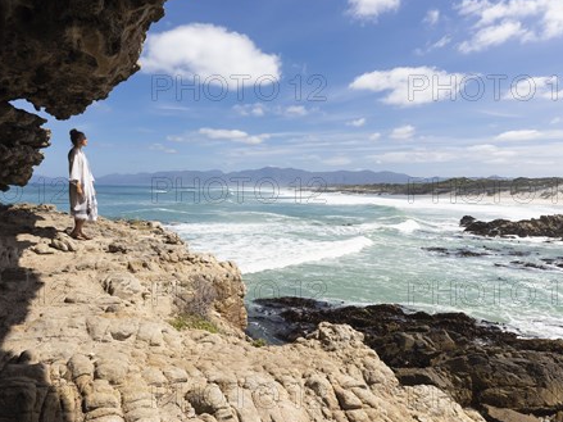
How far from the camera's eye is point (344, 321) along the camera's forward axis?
576 inches

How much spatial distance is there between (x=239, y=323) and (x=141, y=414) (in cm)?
539

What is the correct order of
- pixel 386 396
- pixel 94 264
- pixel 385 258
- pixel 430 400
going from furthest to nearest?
pixel 385 258 → pixel 94 264 → pixel 430 400 → pixel 386 396

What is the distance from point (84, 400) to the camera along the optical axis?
12.5ft

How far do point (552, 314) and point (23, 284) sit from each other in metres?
17.0

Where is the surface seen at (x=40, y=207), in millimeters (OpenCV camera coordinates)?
(-7053, -100, 12854)

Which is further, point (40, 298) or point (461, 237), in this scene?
point (461, 237)

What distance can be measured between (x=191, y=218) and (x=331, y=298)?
30226mm

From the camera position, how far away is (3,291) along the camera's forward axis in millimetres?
5900

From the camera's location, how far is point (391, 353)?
1152cm

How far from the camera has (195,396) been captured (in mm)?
4071

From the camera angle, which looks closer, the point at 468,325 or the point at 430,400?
the point at 430,400

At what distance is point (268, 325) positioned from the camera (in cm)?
1413

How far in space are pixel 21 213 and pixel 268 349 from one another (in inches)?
301

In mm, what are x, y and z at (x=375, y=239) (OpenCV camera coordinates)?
(7260, 2226, 34270)

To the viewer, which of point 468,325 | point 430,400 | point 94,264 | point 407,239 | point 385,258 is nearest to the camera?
point 430,400

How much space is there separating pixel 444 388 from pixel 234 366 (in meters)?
6.18

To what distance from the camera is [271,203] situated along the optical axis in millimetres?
77388

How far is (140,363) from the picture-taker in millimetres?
4411

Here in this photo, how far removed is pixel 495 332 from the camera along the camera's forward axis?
13929 mm

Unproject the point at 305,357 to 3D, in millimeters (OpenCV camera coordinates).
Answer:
(299, 1800, 5366)

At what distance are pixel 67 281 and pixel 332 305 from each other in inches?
446

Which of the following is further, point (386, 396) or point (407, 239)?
point (407, 239)
